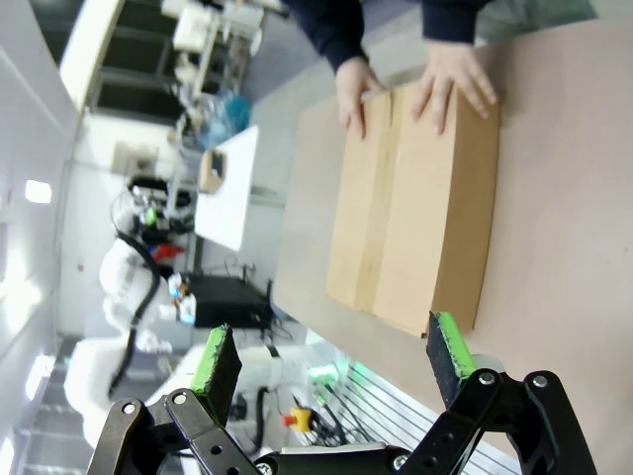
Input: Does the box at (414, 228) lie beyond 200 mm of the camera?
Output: yes
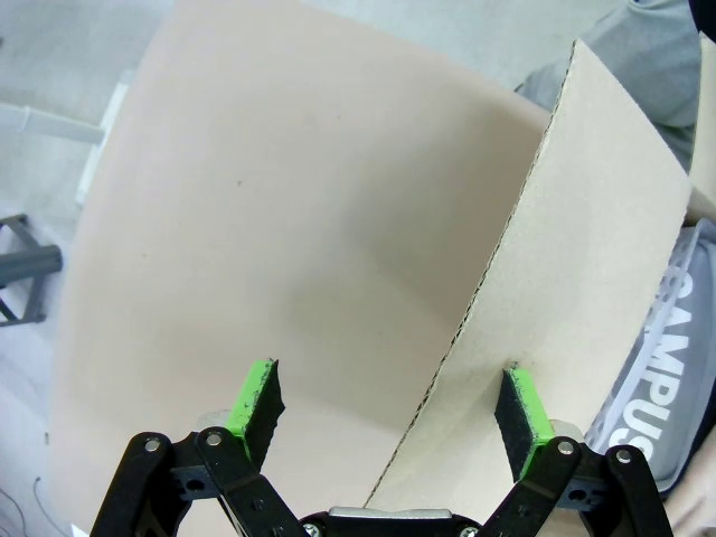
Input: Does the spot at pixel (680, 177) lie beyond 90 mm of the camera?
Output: yes
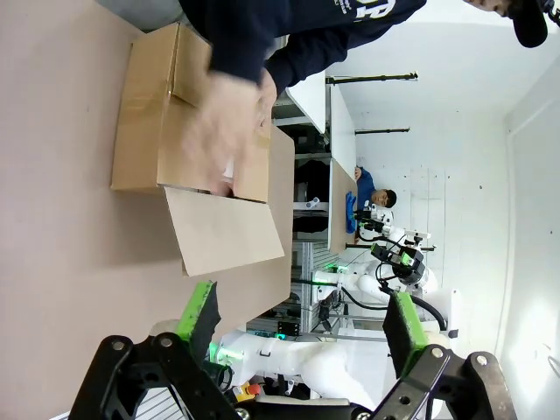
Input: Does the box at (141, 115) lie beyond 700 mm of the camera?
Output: no
